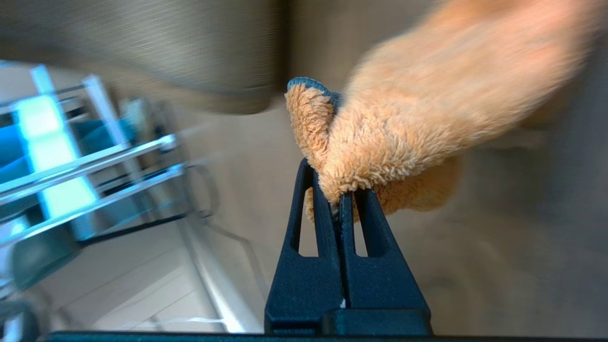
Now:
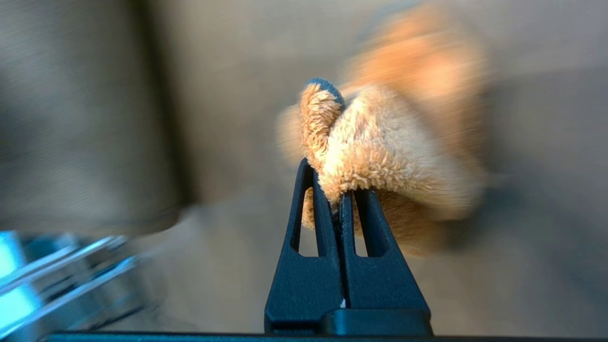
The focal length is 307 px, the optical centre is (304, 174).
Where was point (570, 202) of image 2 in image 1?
out of view
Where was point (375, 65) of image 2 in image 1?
out of view
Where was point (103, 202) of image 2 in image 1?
[202, 56]
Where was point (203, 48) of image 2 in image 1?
out of view
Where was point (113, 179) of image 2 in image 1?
[221, 20]
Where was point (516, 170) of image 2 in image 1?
out of view
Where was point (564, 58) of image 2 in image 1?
out of view
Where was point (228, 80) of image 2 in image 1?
out of view
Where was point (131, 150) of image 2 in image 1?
out of view
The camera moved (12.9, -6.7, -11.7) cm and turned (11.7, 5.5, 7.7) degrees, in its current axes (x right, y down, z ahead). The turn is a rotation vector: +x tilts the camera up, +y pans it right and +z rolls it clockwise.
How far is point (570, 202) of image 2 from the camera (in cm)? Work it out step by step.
Same point in image 1: out of view, so can't triangulate
Depth by eye ≈ 12.2 cm
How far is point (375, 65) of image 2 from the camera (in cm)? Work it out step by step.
Same point in image 1: out of view, so can't triangulate
Depth by eye ≈ 13.8 cm
